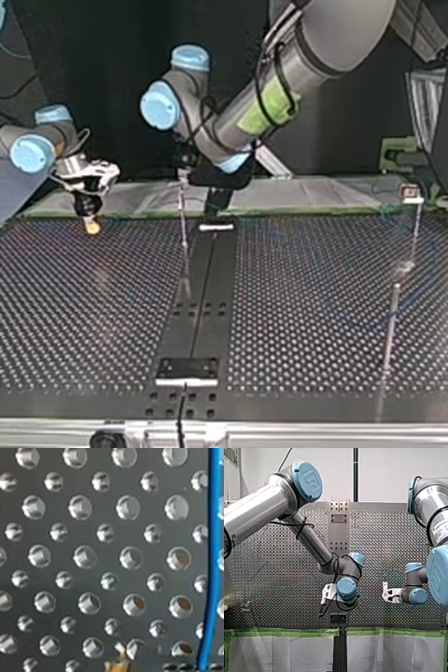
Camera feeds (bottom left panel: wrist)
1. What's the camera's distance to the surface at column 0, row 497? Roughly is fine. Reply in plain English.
The distance between the lens and the surface at column 0, row 497 is 23 cm.
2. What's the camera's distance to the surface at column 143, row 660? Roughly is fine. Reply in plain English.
The distance between the lens and the surface at column 143, row 660 is 13 cm.
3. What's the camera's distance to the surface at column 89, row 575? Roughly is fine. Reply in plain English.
The distance between the lens and the surface at column 89, row 575 is 22 cm.
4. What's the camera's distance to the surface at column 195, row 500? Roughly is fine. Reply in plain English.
The distance between the lens and the surface at column 195, row 500 is 20 cm.
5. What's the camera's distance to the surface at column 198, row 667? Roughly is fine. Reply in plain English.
The distance between the lens and the surface at column 198, row 667 is 12 cm.
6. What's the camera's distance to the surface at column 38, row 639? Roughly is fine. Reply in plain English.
The distance between the lens and the surface at column 38, row 639 is 24 cm.
